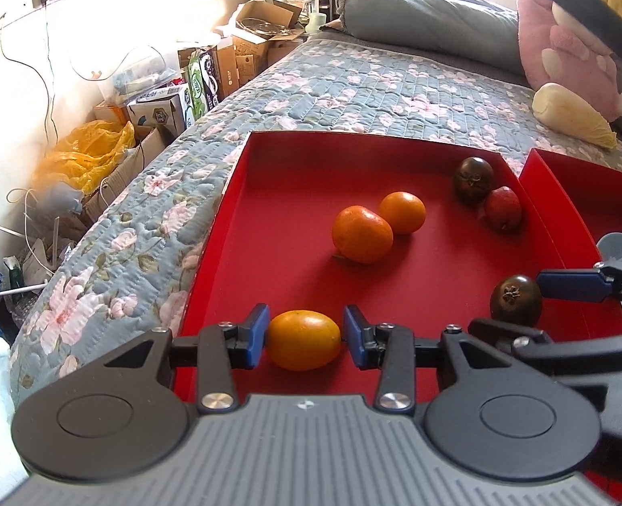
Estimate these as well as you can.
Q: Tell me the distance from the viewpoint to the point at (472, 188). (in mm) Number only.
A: 215
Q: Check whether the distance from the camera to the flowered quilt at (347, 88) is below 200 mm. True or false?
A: False
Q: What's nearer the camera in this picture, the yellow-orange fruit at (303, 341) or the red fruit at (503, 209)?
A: yellow-orange fruit
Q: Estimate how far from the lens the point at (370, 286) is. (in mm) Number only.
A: 183
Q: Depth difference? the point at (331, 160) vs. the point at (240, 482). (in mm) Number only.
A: 214
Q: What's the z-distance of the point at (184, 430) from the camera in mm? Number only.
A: 50
